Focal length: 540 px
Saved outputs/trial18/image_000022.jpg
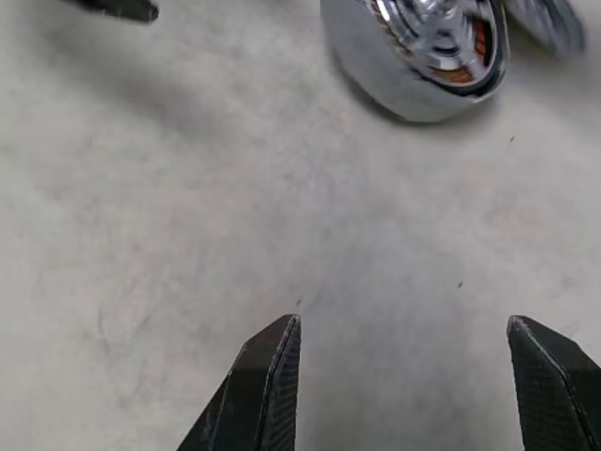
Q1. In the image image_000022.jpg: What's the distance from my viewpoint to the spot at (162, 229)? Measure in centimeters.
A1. 18.0 cm

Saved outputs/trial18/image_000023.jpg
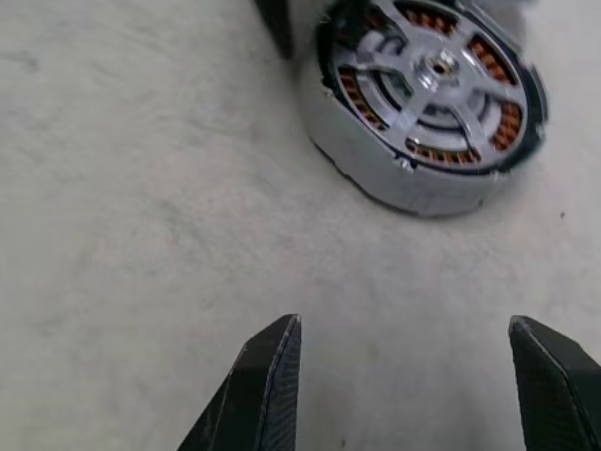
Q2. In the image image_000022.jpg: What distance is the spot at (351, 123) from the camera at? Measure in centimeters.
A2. 22.7 cm

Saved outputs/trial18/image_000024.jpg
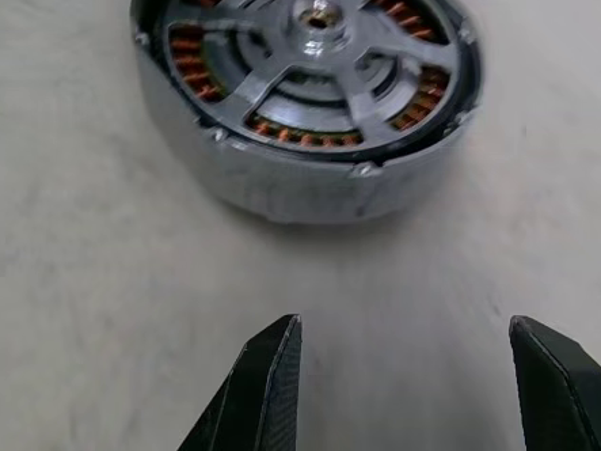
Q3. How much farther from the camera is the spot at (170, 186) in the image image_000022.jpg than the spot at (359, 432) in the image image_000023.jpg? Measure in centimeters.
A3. 6.8 cm

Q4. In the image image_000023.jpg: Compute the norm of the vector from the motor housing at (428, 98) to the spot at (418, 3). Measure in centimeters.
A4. 4.0 cm

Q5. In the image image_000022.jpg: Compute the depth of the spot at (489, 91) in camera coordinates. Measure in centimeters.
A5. 22.3 cm

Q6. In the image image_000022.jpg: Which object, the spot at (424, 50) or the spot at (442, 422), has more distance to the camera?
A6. The spot at (424, 50)

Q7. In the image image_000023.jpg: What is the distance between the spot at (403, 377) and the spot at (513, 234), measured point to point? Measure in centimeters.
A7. 6.5 cm

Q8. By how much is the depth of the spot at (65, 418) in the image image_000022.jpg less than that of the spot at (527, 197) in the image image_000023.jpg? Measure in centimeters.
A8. 2.6 cm

